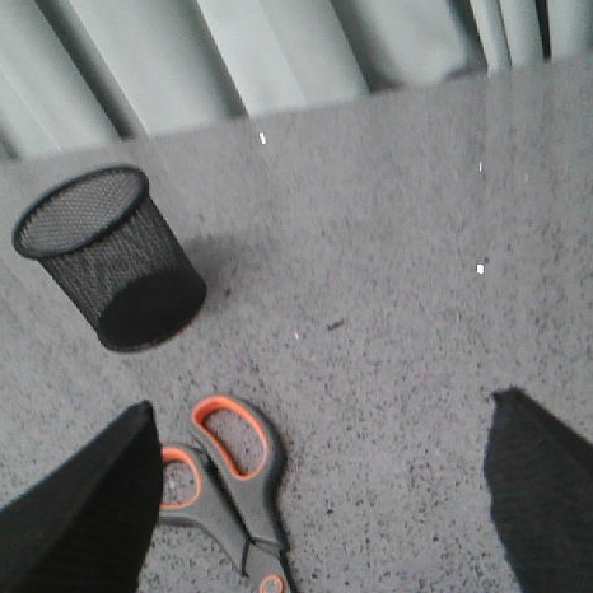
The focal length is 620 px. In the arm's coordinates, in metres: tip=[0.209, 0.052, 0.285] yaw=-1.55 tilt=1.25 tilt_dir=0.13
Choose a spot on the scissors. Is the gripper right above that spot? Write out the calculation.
Scissors: pixel (233, 485)
Where the gripper would land: below the picture
Offset right in the picture ≈ -0.101 m
Offset up in the picture ≈ 0.103 m
Picture right, in the arm's axes = (cos(yaw), sin(yaw)) = (cos(-1.55), sin(-1.55)) = (0.021, -1.000)
Picture up, in the arm's axes = (-sin(yaw), cos(yaw)) = (1.000, 0.021)
Move = offset right × picture right + offset up × picture up = -0.101 × (0.021, -1.000) + 0.103 × (1.000, 0.021) = (0.101, 0.103) m
Goal = tip + move = (0.209, 0.052) + (0.101, 0.103) = (0.310, 0.155) m
Distance to move = √(0.101² + 0.103²) = 0.144 m
Lined up (within 0.02 m)? 0.144 ≥ 0.02, so no
